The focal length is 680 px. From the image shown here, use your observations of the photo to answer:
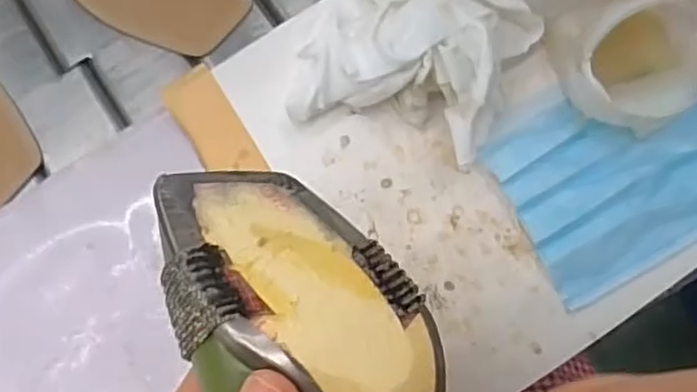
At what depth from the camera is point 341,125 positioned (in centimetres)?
40.3

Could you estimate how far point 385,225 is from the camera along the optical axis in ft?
1.269

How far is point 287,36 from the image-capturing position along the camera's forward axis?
0.416 m

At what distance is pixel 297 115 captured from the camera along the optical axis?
38.6 centimetres

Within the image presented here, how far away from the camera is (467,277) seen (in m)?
0.381

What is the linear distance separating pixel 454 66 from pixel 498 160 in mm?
62

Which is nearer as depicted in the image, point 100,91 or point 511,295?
point 511,295

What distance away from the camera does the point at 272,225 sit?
0.826 feet

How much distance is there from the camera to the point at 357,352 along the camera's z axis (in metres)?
0.220

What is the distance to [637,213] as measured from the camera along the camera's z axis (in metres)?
0.385

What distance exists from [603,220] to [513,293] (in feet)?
0.213

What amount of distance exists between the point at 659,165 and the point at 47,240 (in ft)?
1.160

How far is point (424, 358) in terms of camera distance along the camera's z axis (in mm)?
231

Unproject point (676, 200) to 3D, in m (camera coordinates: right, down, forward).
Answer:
(0.185, 0.003, 0.389)

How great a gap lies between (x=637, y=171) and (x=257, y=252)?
247mm

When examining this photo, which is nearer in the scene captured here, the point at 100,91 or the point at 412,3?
the point at 412,3

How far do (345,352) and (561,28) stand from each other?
0.869 feet

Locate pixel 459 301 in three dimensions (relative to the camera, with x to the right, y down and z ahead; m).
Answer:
(0.062, 0.060, 0.378)

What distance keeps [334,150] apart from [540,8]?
0.454ft

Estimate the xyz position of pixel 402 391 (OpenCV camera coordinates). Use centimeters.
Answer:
(1.8, 6.5, 22.2)
